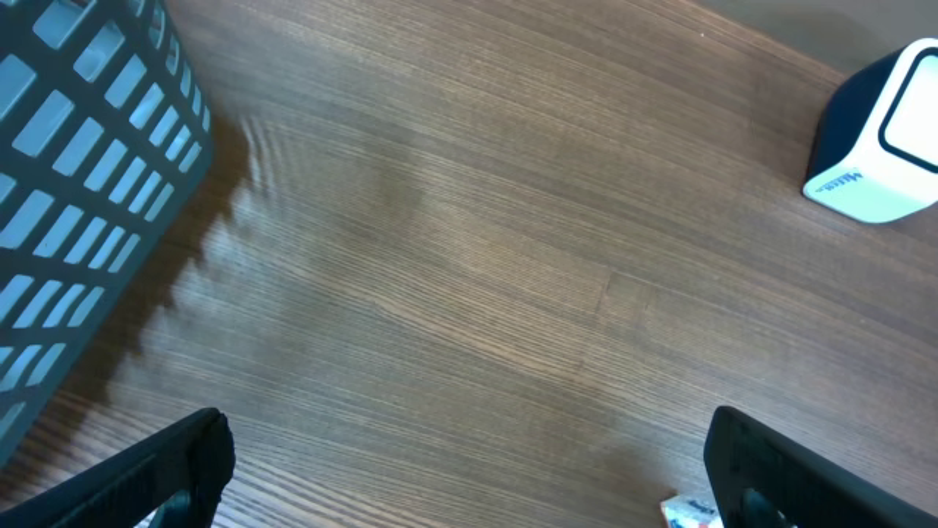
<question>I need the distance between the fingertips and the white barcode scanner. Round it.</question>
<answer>17 inches.</answer>
